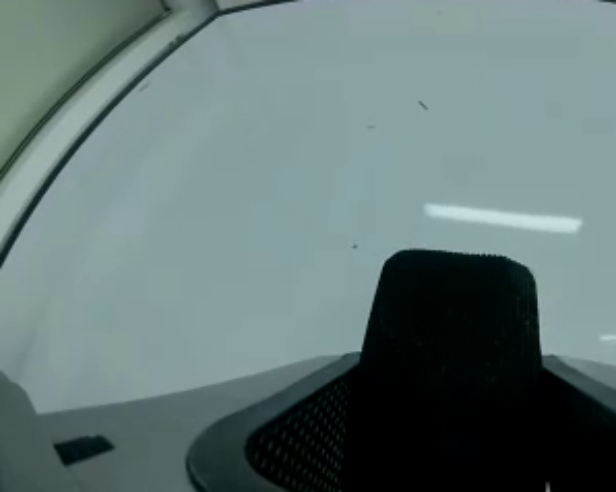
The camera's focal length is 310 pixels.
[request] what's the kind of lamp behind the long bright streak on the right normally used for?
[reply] it's normally used to light up a room.
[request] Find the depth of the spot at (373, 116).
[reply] Around 8.5 inches.
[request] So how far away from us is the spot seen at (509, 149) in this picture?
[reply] The depth is 6.1 inches.
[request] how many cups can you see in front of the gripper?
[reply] none, there aren't any cups
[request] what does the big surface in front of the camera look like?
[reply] it's a smooth, pale, slightly shiny surface with a few tiny dark marks on it.
